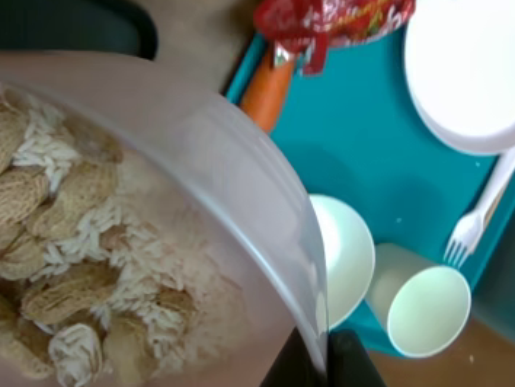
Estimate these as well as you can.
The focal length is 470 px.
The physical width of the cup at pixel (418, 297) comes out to 8.4cm.
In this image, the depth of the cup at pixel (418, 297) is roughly 41.7cm.
